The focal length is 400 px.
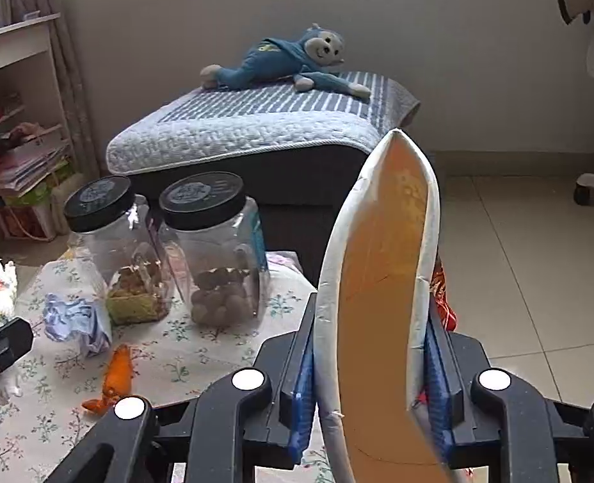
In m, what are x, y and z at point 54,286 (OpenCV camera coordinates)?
(-0.399, 0.079, 0.553)

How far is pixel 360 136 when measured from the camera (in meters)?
0.607

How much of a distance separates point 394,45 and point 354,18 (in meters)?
0.144

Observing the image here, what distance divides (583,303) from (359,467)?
2.776 feet

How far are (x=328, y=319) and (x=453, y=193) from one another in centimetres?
115.2

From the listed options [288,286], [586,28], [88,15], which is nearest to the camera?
[288,286]

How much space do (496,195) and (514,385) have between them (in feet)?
3.895

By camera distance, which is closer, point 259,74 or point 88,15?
point 259,74

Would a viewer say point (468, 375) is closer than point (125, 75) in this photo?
Yes

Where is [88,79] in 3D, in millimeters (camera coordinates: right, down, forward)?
(-818, -575, 1257)

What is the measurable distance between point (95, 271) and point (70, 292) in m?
0.159

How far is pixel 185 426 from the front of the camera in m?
0.072

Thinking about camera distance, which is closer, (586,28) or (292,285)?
(292,285)

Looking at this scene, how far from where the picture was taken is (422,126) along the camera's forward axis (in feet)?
3.839

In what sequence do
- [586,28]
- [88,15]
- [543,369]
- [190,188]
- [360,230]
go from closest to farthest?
[360,230] → [190,188] → [543,369] → [586,28] → [88,15]

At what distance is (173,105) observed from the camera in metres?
0.885

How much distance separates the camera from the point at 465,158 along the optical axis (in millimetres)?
1191

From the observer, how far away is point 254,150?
64.0 cm

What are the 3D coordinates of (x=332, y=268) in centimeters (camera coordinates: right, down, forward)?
(0.9, 0.7, 9.8)

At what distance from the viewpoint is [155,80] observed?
1226 mm

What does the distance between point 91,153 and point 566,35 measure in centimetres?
172.3

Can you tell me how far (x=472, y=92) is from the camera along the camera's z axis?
3.526 ft

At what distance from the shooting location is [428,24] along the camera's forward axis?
0.984m
